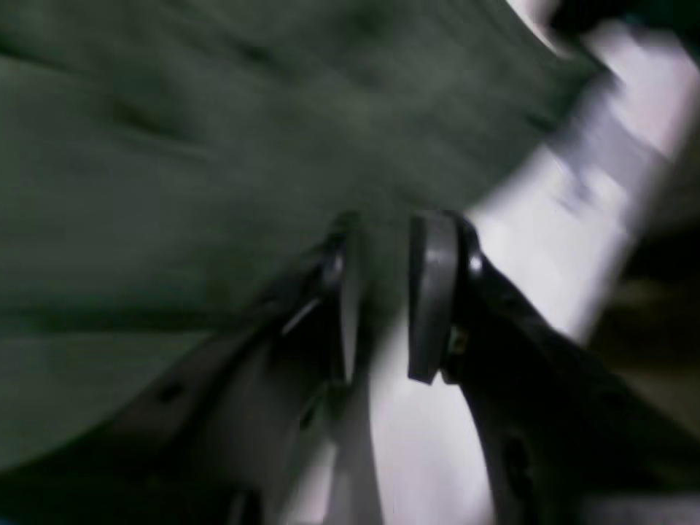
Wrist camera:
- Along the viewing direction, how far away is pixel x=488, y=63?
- Approximately 10.5 in.
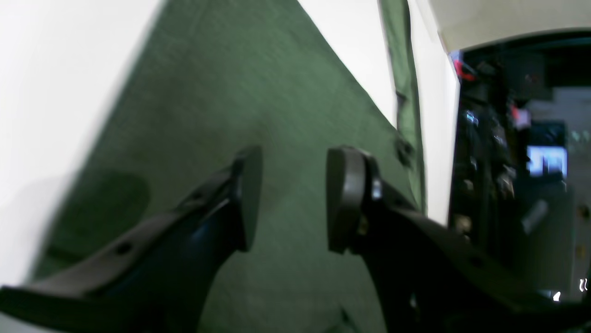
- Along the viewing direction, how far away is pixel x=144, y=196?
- Approximately 6.4 in.
